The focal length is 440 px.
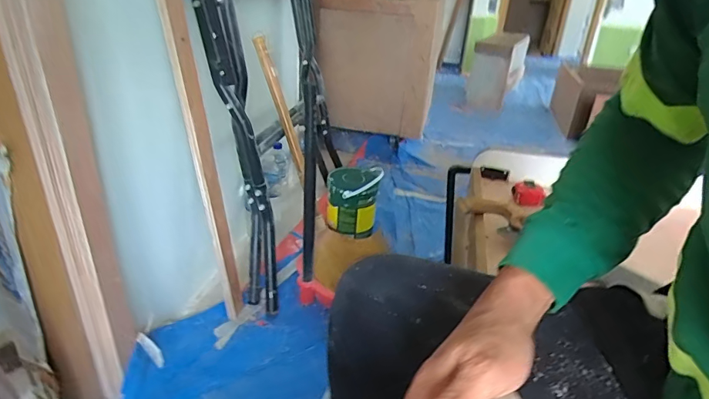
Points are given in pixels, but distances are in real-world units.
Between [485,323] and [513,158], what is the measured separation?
0.83m

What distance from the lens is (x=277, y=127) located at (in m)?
1.28

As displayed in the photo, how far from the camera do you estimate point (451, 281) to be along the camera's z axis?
1.562 ft

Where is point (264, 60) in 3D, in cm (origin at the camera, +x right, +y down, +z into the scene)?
(-24.0, -37.2, 118.3)

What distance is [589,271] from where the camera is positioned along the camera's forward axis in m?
0.37

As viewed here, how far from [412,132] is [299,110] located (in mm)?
852

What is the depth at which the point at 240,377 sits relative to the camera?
0.97 meters

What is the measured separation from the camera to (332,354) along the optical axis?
0.57 metres

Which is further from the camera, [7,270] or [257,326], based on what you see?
[257,326]

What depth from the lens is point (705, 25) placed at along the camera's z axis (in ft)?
0.79

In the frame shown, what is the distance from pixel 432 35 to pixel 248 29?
955 mm

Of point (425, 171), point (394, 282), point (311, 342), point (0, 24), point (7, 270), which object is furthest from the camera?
point (425, 171)

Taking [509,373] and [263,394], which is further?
[263,394]

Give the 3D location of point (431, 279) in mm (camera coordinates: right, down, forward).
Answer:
(84, 88, 482)

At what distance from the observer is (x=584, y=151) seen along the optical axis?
1.353ft

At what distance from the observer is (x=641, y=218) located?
387 millimetres

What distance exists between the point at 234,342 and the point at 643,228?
90.5 centimetres

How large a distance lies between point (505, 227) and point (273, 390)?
588mm

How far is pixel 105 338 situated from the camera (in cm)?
79.9

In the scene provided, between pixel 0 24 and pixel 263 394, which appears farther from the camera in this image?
pixel 263 394

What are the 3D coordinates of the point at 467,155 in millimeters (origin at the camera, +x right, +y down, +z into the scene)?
(602, -236, 2361)

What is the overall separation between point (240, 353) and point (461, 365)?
83.7 cm

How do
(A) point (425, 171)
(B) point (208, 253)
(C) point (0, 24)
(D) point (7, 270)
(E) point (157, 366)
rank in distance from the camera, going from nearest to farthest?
(C) point (0, 24) < (D) point (7, 270) < (E) point (157, 366) < (B) point (208, 253) < (A) point (425, 171)
